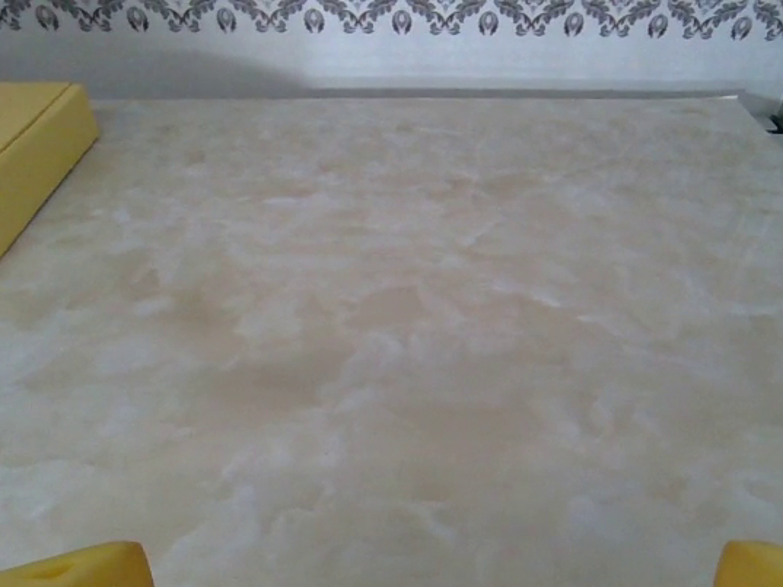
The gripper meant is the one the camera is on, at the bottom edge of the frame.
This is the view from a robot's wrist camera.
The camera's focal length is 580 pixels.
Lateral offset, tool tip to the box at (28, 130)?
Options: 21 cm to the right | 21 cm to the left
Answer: 21 cm to the left
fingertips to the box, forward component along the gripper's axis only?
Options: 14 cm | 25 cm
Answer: 25 cm
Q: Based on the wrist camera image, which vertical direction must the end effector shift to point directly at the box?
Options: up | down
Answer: up
